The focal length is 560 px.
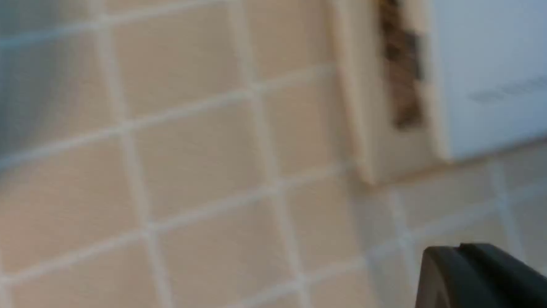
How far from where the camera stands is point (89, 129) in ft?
0.661

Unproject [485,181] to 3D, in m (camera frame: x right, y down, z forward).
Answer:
(0.093, 0.012, 0.250)

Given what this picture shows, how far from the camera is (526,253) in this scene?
256 millimetres

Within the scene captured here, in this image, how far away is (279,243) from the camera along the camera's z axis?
0.221 meters

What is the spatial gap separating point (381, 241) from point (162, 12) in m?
0.128

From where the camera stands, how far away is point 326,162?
228 millimetres

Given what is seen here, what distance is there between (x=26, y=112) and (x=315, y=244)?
120 mm

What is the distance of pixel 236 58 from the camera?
0.722 feet

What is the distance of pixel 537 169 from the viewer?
25.7cm

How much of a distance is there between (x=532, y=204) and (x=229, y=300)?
0.143 metres

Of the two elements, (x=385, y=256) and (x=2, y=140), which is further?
(x=385, y=256)

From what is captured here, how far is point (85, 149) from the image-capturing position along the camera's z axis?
0.201 metres

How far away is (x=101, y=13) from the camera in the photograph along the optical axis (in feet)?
0.652

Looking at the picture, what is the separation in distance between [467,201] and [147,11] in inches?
6.14

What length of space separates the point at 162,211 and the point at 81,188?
0.031 meters

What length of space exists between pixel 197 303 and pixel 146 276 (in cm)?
2.2

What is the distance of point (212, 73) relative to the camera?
8.53 inches

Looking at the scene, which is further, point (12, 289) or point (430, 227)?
point (430, 227)

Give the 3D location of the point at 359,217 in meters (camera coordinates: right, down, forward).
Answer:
(0.035, 0.026, 0.232)

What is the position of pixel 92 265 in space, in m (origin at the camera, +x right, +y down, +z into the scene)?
(-0.066, 0.040, 0.201)
